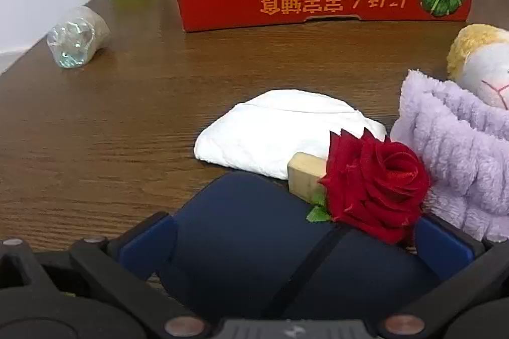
Query: Someone wants to drag the red rose to the folded white cloth at column 283, row 132. Do they drag it right or left in the picture?
Result: left
Query: In comparison with the red rose, is the dark navy case at column 277, row 262 positioned left or right in the photo?
Result: left
Query: Is the width of the red rose too great for fingers that open to 20mm? (yes/no)
Result: yes
Query: Looking at the folded white cloth at column 283, row 132, would the dark navy case at column 277, row 262 have to come closer to the camera or go farther from it to end up there?
Result: farther
Query: As seen in the frame, should the dark navy case at column 277, row 262 be carried up or down to reach the folded white cloth at column 283, row 132?
Result: up
Query: Ignoring horizontal offset, is the red rose down or up from the dark navy case at column 277, row 262 in the frame?
Result: up
